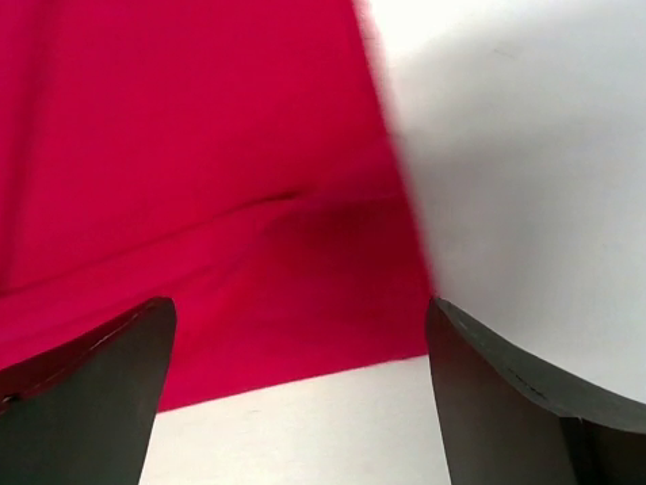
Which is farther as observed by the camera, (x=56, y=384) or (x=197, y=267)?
(x=197, y=267)

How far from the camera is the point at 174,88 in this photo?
8.52 inches

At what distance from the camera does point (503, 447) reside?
88mm

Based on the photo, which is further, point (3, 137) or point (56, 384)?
point (3, 137)

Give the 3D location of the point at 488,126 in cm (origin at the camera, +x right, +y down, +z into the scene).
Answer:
(6.3, -4.4, 20.3)

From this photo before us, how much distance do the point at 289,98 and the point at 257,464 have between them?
0.194m

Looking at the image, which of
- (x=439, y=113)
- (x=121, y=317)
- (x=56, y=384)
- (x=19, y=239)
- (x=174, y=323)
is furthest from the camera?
(x=19, y=239)

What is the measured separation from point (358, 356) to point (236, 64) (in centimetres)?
13.9

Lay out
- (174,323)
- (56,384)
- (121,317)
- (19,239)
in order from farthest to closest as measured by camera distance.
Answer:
1. (19,239)
2. (174,323)
3. (121,317)
4. (56,384)

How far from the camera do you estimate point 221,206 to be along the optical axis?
23.2 centimetres

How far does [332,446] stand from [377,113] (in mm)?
170

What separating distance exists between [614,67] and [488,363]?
0.145 metres

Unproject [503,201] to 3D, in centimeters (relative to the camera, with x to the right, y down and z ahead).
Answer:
(7.2, -1.6, 21.2)

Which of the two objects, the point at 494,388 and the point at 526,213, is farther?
the point at 526,213

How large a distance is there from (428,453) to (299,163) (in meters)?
0.158

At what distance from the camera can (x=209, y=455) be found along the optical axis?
0.290 metres

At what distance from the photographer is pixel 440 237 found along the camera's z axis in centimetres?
22.2

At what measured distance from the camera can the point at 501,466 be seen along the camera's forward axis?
0.290ft

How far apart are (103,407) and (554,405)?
8.0cm

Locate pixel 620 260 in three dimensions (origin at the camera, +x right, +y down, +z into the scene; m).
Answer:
(0.120, 0.007, 0.213)

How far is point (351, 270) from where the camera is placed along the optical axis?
0.233m

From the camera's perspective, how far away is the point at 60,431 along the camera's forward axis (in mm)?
84

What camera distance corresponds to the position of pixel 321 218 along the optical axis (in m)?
0.227
